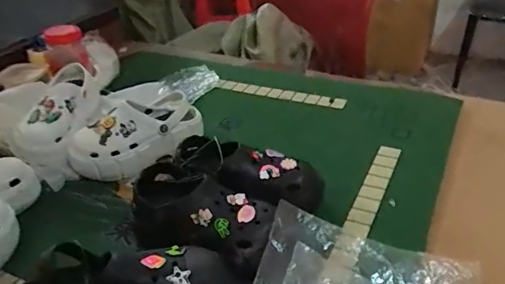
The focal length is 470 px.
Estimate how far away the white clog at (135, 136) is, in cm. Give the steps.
Edge pixels: (69, 139), (203, 134)
Physical size ≈ 24.8 cm
Size in the image = sqrt((203 - 69)^2 + (139 - 134)^2) = 134 px
Distance = focal length * physical size / size in the image = 470 * 24.8 / 134 = 87.0 cm
